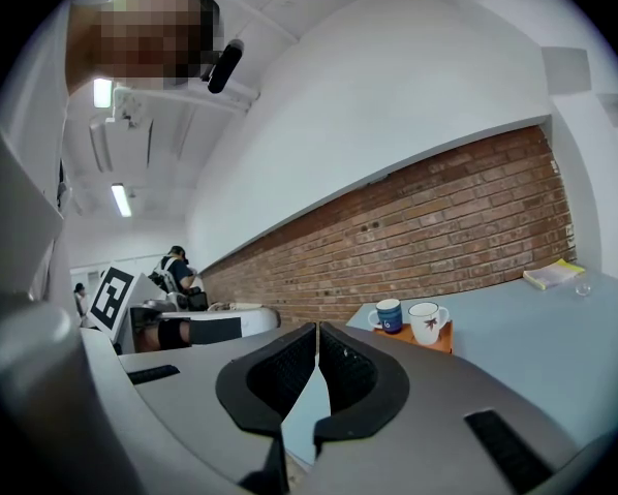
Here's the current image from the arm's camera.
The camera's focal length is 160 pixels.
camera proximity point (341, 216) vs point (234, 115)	point (341, 216)
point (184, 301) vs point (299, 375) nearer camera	point (299, 375)
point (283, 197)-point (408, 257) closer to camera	point (408, 257)
